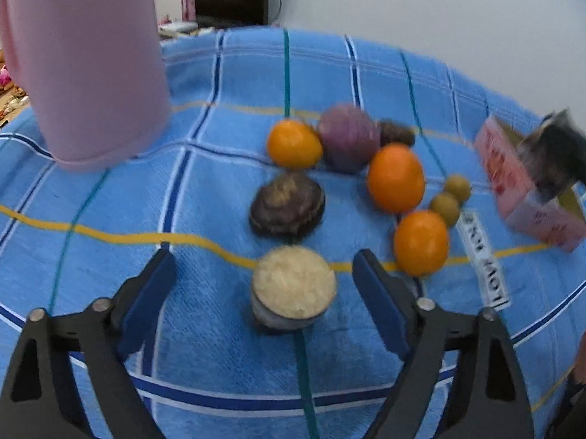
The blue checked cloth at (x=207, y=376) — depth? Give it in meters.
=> about 0.088 m
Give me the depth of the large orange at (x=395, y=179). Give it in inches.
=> about 5.6 in
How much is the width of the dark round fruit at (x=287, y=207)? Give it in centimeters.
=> about 4.0 cm
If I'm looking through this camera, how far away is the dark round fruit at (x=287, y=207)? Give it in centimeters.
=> about 13.5 cm
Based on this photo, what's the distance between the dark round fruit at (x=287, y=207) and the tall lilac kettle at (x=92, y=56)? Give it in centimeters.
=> about 16.4 cm
